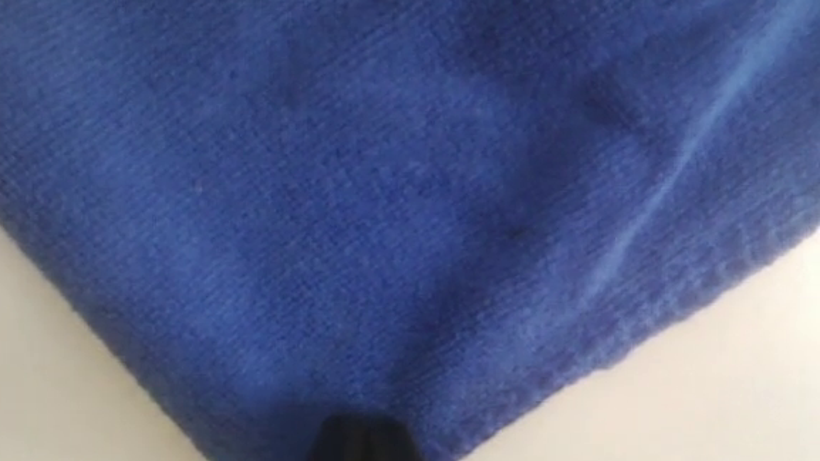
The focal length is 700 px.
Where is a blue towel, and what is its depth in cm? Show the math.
Pixel: (414, 198)
Endpoints: (19, 243), (795, 243)
Size in the image = 795 - 19 = 776 px
True size: about 12.0 cm
Distance = focal length * true size / size in the image = 700 * 12.0 / 776 = 10.8 cm
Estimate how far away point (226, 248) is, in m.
0.11
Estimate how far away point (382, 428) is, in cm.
11.1
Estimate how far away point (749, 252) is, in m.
0.11
